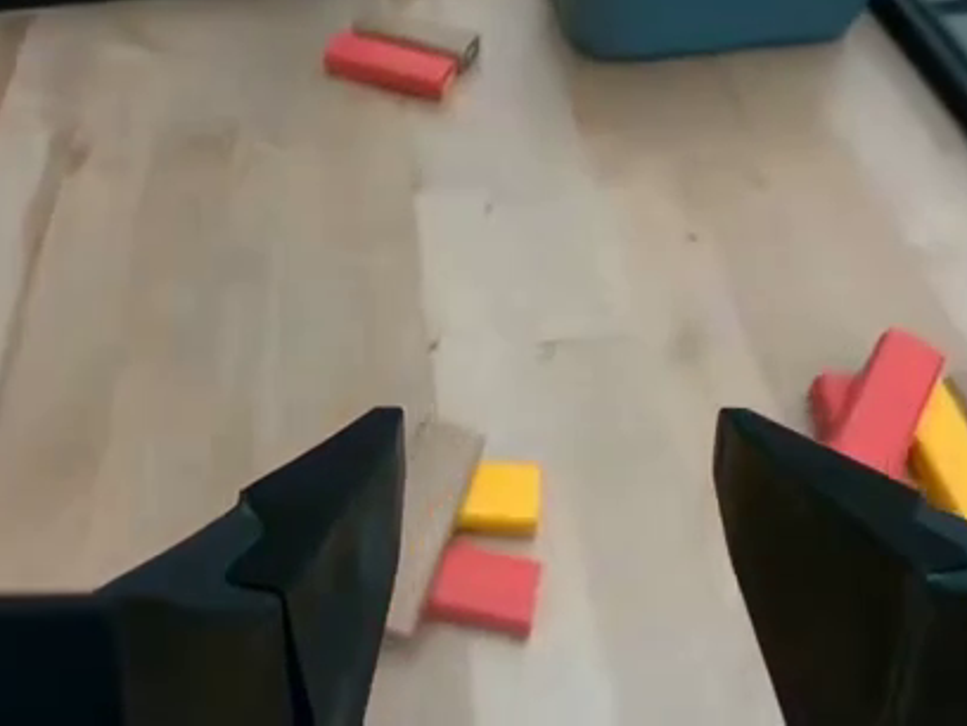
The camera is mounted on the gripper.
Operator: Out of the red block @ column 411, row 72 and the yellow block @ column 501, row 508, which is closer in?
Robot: yellow block
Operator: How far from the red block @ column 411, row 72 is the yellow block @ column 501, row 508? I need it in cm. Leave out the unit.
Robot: 26.0
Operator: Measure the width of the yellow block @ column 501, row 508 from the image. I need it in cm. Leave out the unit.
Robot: 2.6
